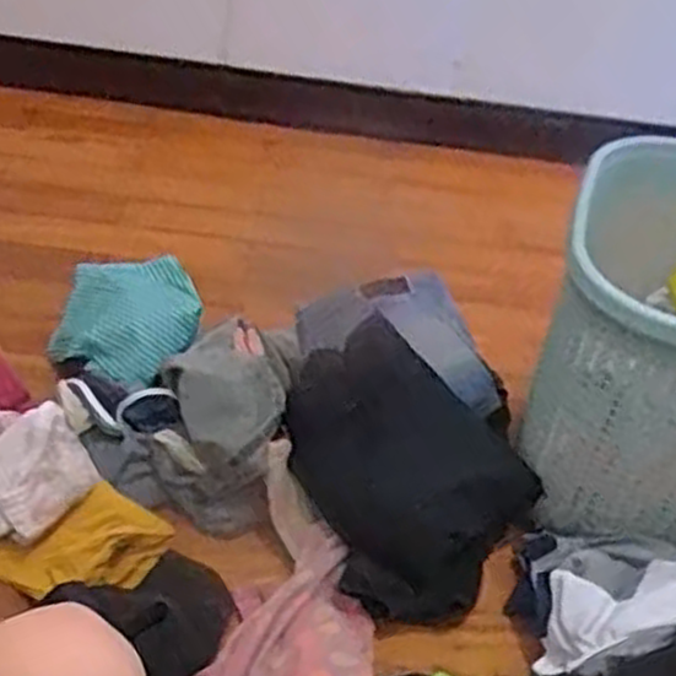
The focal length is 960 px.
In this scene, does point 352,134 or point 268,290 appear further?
point 352,134

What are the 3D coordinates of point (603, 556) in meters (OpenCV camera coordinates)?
(0.289, 0.240, 1.039)

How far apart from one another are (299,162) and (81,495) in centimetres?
93.5

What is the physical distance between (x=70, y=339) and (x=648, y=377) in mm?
702

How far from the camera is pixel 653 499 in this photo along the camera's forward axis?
104.8cm

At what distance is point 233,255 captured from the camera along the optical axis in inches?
62.51

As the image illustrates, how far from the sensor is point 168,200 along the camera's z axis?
165.1 centimetres

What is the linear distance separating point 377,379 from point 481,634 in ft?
1.025

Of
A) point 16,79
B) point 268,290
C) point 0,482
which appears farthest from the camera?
point 16,79

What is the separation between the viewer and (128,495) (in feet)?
3.511

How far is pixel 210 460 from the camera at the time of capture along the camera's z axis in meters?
1.082

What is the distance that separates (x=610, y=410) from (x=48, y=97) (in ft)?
4.016

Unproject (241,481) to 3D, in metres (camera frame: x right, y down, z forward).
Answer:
(-0.111, 0.166, 1.083)

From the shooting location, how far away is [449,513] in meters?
1.097

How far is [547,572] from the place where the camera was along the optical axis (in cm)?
103.0

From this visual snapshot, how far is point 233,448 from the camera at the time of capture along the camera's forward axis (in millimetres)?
1078

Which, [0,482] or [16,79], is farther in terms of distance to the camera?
[16,79]

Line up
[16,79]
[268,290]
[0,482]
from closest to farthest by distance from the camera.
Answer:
[0,482]
[268,290]
[16,79]

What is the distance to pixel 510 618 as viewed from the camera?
1054 millimetres

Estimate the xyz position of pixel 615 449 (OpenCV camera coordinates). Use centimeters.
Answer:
(29.7, 12.3, 104.4)

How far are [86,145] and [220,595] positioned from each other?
1.014m

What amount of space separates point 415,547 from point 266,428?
219 millimetres
